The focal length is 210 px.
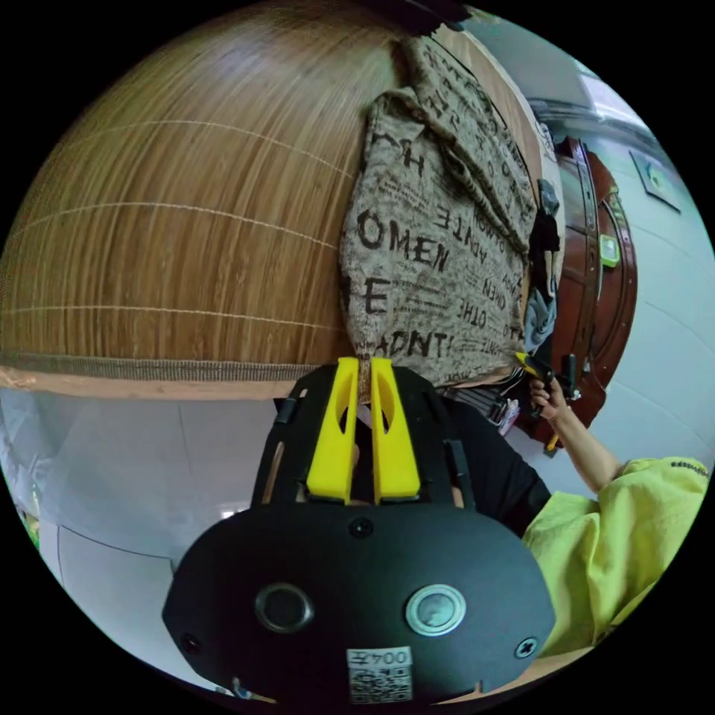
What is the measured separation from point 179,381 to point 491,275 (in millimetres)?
455

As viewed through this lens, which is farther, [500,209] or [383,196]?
[500,209]

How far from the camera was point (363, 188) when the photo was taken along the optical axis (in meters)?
0.131

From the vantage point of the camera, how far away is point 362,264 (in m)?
0.151

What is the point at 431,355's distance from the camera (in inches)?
10.06

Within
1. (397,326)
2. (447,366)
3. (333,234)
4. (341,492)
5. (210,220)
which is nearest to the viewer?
(341,492)

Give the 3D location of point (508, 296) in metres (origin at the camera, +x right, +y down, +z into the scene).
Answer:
(0.351, -0.162, 0.417)

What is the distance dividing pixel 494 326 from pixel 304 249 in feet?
1.374

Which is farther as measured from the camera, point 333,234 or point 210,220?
point 333,234

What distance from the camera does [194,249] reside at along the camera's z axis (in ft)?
0.295

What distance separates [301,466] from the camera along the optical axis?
66 mm

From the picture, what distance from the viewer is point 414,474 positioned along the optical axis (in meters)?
0.065

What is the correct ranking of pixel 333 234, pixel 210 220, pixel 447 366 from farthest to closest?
pixel 447 366 → pixel 333 234 → pixel 210 220

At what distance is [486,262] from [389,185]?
0.244 metres

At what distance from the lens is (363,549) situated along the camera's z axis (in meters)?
0.041

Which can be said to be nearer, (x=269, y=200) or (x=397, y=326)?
(x=269, y=200)

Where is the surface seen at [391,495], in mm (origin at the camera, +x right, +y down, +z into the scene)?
(9, 43, 60)

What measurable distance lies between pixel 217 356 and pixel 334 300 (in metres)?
0.096

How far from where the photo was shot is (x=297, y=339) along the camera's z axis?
6.08 inches

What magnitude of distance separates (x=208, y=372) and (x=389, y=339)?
15.7 cm

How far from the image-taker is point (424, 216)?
0.183m

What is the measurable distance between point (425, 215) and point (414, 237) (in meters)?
0.035

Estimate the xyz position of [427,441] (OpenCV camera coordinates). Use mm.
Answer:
(25, 30, 76)
